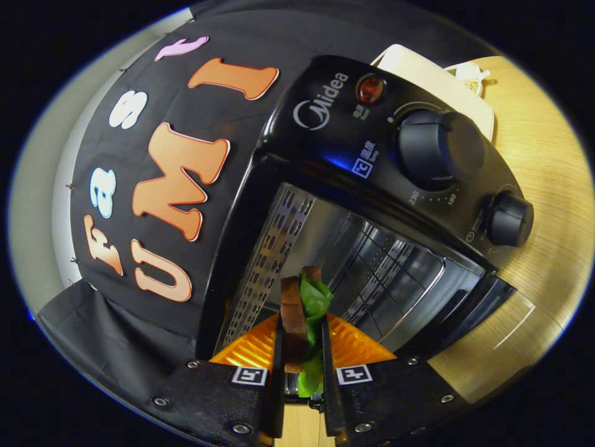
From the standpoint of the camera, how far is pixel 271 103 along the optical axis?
0.445 metres

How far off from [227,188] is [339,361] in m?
0.521

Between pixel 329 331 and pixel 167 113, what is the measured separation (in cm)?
71.8

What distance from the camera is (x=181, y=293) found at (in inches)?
25.17

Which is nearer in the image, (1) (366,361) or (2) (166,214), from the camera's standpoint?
(1) (366,361)

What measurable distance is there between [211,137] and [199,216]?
0.260m

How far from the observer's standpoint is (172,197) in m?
0.522

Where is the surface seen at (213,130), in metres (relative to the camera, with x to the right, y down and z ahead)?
(-0.230, -0.294, 0.466)

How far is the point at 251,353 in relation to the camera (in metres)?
0.084

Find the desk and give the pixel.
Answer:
(545, 261)

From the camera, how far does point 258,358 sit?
0.263ft

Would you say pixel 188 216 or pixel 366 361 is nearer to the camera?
pixel 366 361

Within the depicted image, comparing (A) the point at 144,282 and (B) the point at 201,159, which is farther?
(A) the point at 144,282

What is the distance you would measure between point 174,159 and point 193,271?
41.6cm

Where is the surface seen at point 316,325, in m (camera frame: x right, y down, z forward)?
(0.012, 0.075, 0.115)

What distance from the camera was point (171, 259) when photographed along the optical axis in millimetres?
590

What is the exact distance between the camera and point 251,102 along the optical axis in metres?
0.444

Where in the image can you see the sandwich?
(297, 316)

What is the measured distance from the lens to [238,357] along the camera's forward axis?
79mm
